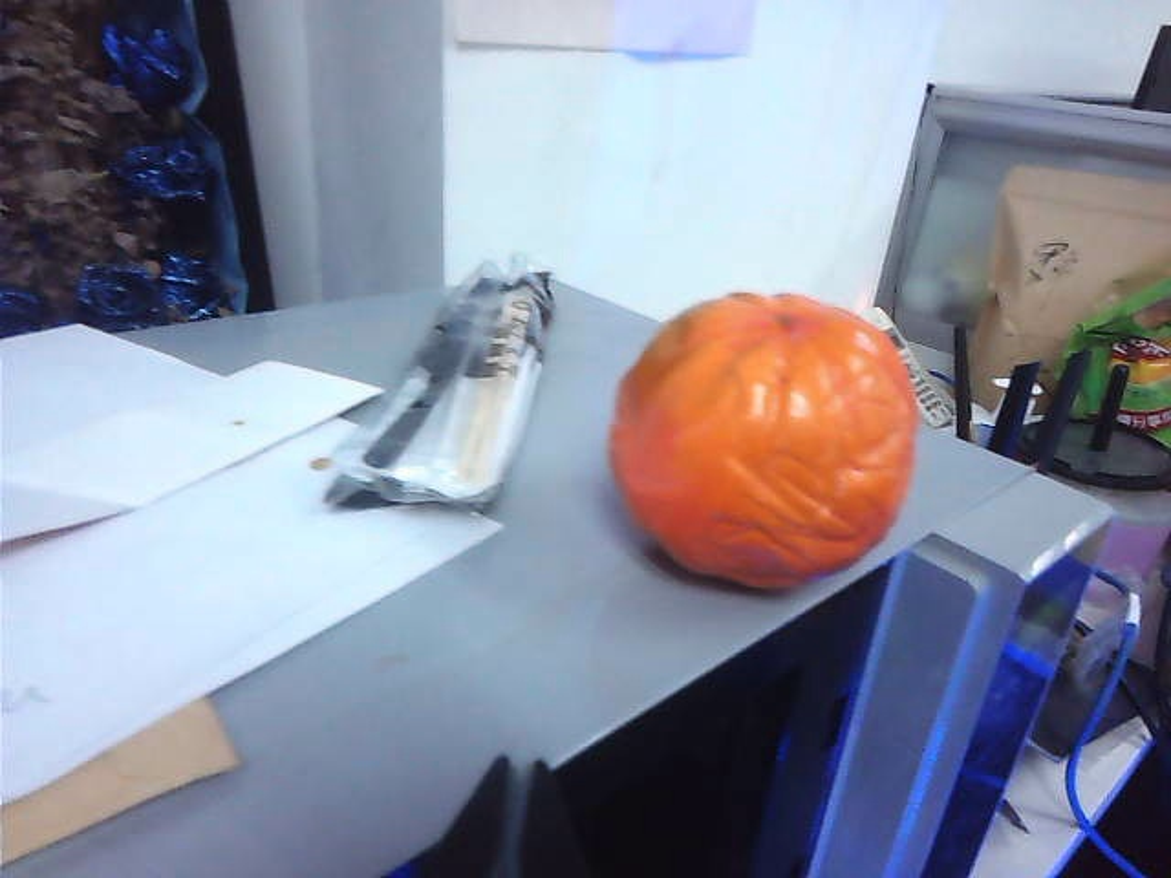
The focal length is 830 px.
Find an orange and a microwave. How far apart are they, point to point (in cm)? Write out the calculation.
Orange: pixel (763, 441), depth ≈ 18.1 cm
Microwave: pixel (604, 622), depth ≈ 19.9 cm
Gap across the image ≈ 5.6 cm
Depth gap = 19.9 - 18.1 = 1.8 cm
Total distance = √(gap across the image² + depth gap²) = √(5.6² + 1.8²) = 5.9 cm
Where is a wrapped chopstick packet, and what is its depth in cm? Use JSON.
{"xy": [456, 374], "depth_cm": 30.6}
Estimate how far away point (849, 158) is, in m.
0.845
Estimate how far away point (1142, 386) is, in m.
0.755
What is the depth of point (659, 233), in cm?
69.9
